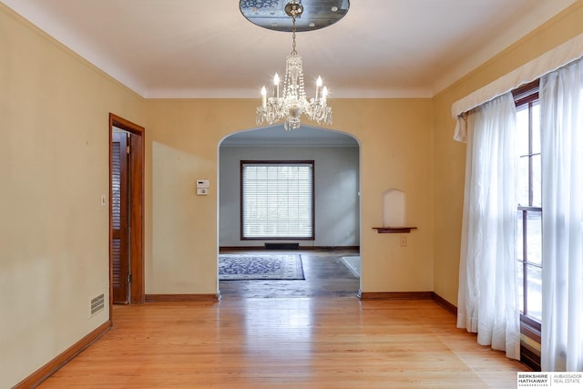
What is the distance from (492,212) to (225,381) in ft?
8.47

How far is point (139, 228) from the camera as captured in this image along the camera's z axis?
4.27 meters

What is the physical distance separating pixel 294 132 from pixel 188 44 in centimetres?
455

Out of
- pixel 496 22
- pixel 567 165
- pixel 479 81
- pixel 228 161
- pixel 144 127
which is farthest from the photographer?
pixel 228 161

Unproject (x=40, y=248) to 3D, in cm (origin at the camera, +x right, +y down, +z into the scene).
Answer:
(-186, 40, 253)

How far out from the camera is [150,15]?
2572mm

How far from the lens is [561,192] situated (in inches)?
87.4

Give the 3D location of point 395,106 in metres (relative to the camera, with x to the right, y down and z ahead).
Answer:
(1.37, -1.16, 4.48)

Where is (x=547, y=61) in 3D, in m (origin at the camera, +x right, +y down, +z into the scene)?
(1.67, -0.86, 2.21)

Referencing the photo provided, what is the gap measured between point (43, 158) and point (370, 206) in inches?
138

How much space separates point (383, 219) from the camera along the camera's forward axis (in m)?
4.49

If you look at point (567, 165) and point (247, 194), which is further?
point (247, 194)

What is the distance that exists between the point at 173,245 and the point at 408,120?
347cm

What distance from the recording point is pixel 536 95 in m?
2.61

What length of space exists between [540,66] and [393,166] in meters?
2.27

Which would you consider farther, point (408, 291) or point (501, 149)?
point (408, 291)

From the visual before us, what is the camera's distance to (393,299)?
445 cm

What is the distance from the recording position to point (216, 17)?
2.62m

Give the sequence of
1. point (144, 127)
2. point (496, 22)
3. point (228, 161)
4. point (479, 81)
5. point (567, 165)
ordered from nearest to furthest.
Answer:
1. point (567, 165)
2. point (496, 22)
3. point (479, 81)
4. point (144, 127)
5. point (228, 161)

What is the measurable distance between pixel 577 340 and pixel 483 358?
90 centimetres

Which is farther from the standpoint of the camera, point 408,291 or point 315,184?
point 315,184

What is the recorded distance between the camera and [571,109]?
7.00ft

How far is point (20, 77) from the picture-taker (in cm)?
234
